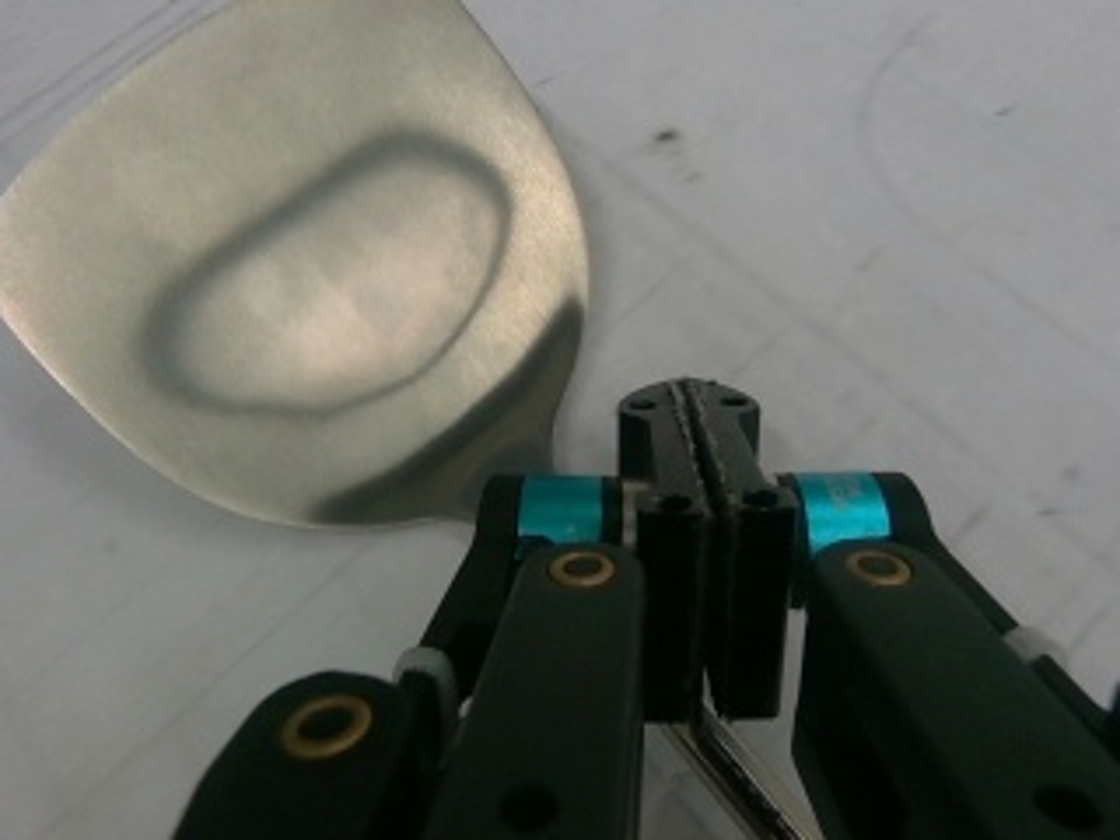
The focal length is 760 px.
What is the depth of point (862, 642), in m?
0.06
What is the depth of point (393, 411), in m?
0.12
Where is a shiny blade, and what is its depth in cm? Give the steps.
Location: (285, 253)
Edges: (102, 426), (545, 131)
Apparent span = √((545 − 102)² + (426 − 131)²) = 532 px
Physical span ≈ 9.0 cm
Distance = focal length × physical span / apparent span = 760 × 9.0 / 532 = 12.9 cm
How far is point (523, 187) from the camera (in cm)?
13.2
